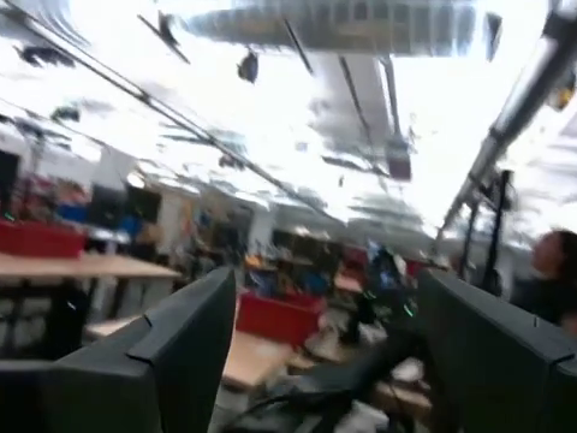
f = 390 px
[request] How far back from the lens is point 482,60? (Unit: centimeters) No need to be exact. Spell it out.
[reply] Two hundred forty-three centimetres.
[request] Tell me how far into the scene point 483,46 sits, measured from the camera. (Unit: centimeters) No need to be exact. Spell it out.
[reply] Two hundred thirty-three centimetres.
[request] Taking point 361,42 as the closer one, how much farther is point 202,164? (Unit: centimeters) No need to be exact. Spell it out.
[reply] Two hundred ninety-three centimetres.
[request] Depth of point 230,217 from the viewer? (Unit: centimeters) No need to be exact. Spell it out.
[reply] Five hundred thirty-nine centimetres.
